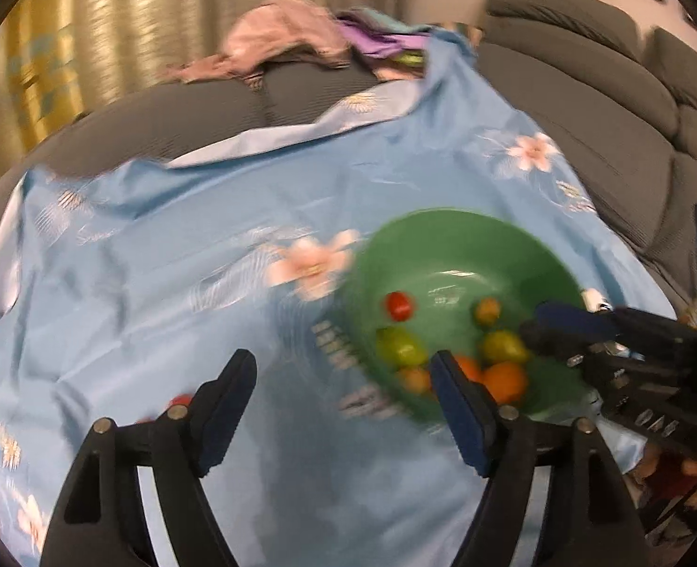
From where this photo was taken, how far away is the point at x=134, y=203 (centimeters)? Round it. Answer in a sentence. The depth is 36 centimeters.
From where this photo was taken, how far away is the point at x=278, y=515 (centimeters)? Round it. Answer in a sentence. The depth is 15 centimeters.
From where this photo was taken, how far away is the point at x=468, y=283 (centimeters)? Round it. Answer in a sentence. The depth is 29 centimeters.
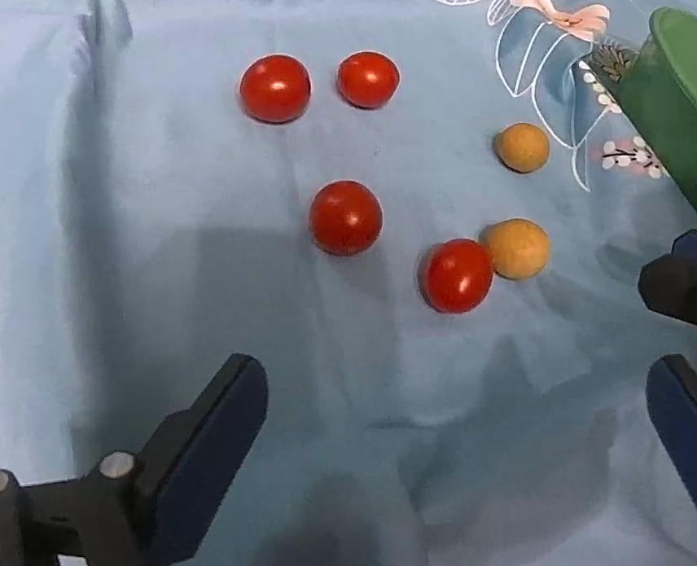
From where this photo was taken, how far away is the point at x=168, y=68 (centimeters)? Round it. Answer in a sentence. The depth is 22 centimeters.
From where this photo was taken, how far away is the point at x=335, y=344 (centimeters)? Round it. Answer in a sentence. The depth is 18 centimeters.
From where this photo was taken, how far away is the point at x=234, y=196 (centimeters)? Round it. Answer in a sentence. The depth is 20 centimeters.
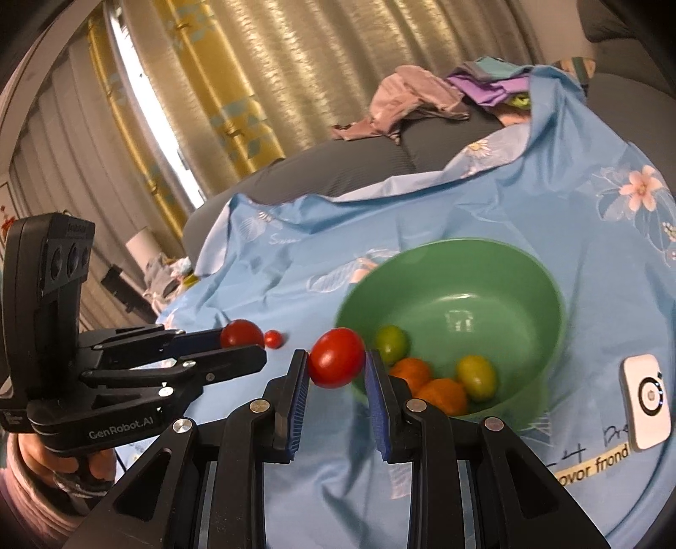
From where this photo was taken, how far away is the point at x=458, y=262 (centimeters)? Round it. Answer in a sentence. The depth is 27 centimeters.
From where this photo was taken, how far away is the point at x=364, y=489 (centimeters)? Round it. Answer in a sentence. The depth is 17 centimeters.
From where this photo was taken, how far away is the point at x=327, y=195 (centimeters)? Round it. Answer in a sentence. The depth is 63 centimeters.
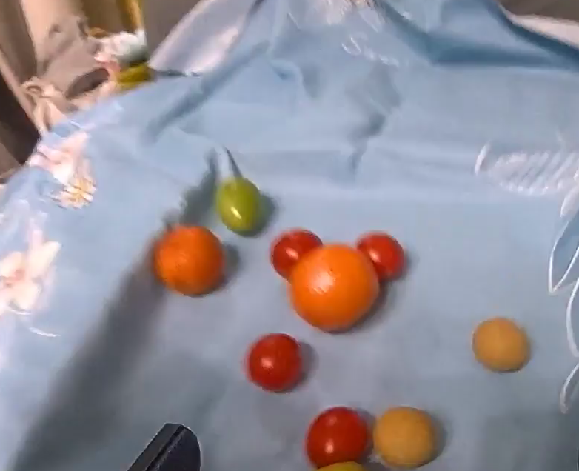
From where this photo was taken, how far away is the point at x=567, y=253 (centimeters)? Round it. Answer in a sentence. The depth is 23 centimeters.
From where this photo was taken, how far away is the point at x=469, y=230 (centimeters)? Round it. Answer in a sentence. The depth is 27 centimeters.
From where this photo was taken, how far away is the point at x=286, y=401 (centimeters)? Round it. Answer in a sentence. The depth is 21 centimeters.
